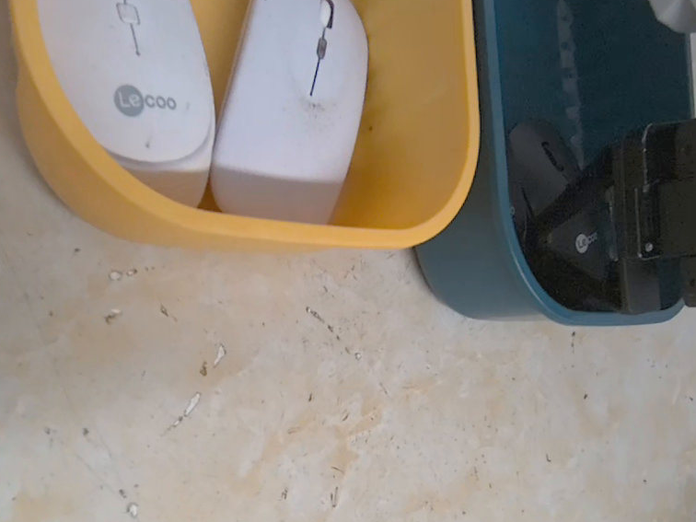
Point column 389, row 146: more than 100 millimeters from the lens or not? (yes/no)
Yes
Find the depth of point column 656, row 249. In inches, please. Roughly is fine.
10 inches
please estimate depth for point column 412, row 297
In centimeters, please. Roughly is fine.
31 centimeters
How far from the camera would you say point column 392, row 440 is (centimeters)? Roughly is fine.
29 centimeters
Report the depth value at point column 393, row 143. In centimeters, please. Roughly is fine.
27 centimeters
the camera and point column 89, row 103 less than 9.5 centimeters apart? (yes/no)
No
